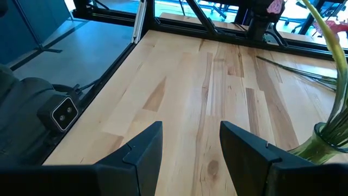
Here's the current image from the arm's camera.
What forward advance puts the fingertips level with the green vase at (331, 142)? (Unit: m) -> 0.056 metres
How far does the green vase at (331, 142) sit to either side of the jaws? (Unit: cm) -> right by 14.5 centimetres
